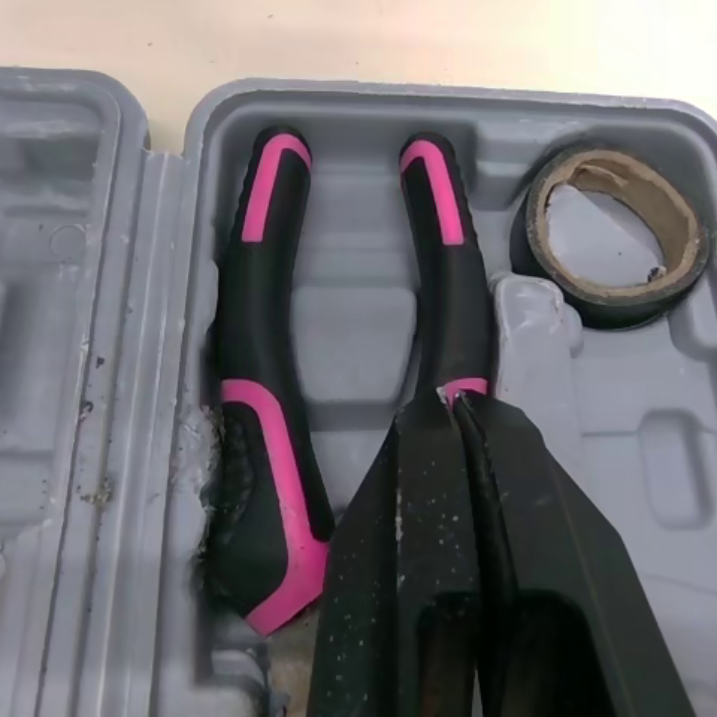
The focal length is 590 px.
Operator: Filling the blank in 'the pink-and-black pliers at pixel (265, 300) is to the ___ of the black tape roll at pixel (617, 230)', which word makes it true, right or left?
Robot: left
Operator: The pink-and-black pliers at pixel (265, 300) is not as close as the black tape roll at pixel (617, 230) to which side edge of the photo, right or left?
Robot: right
